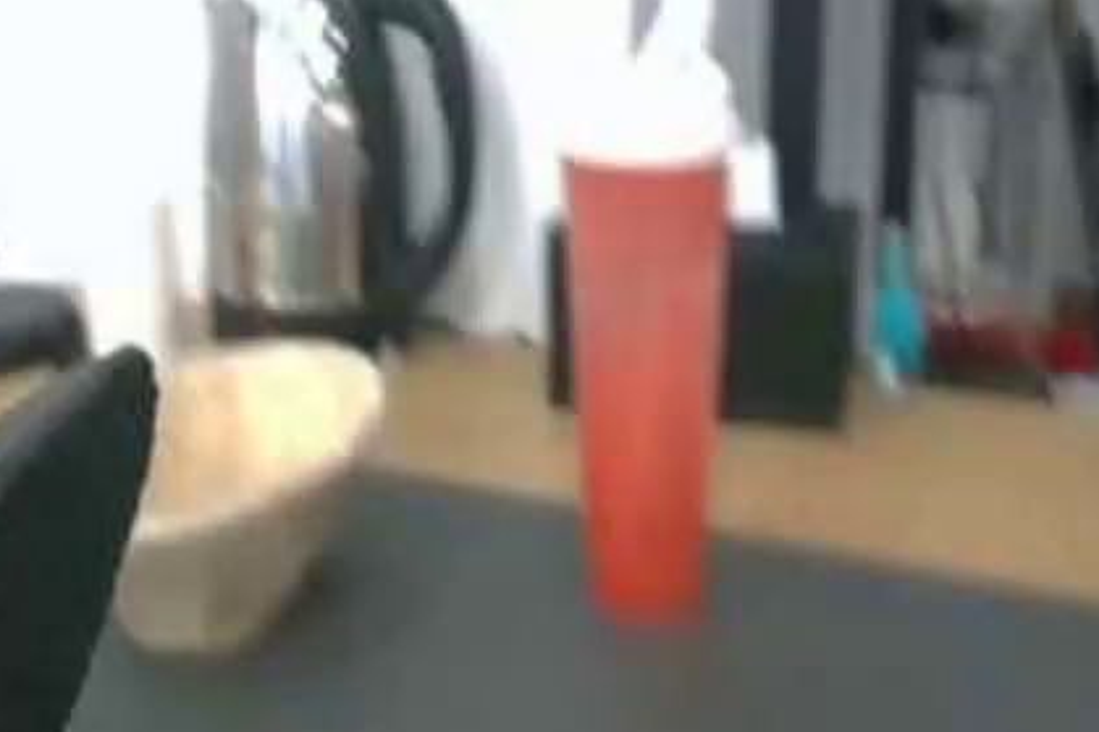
**Question:** width check, the red cup at column 649, row 226 vs 50 mm: is it wider
**Answer:** Yes.

**Question:** Looking at this photo, what's the depth of the red cup at column 649, row 226? Use millimeters.
**Answer:** Approx. 554 mm.

**Question:** How far does the bowl at column 263, row 423 sit from the red cup at column 649, row 226? Use millimeters.
**Answer:** Approx. 261 mm.

